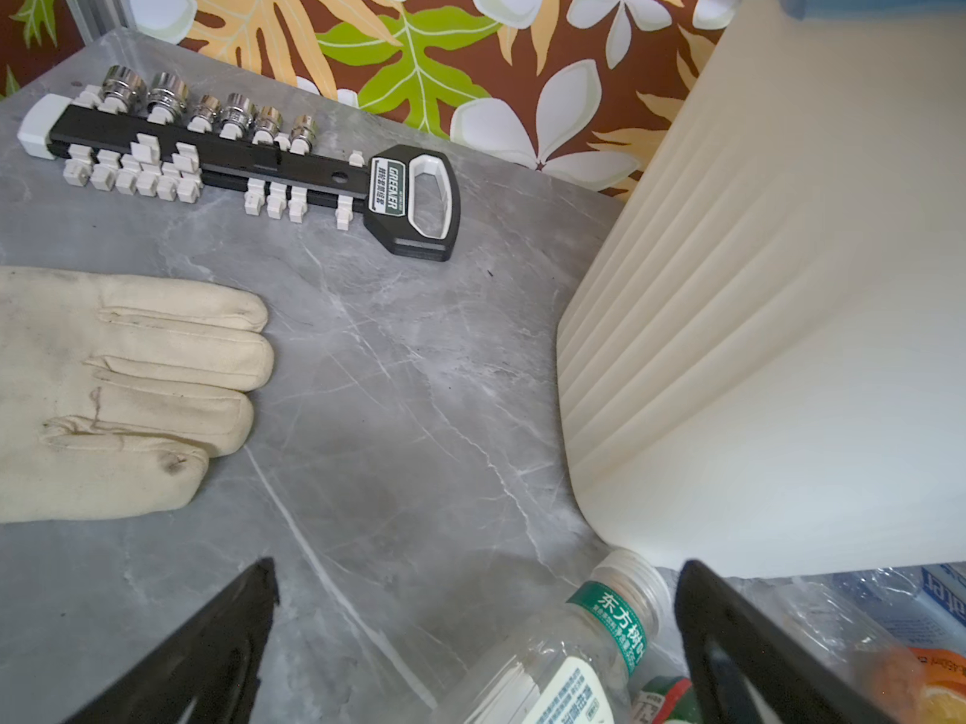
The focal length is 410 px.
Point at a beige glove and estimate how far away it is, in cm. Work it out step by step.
Position in the image: (67, 378)
Edge pixels: (84, 273), (84, 518)
Apparent size = 518 - 273 = 245 px
True size ~ 13.4 cm
Depth = focal length * true size / apparent size = 410 * 13.4 / 245 = 22.4 cm
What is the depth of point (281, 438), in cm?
24.1
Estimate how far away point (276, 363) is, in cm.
26.4
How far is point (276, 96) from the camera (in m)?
0.408
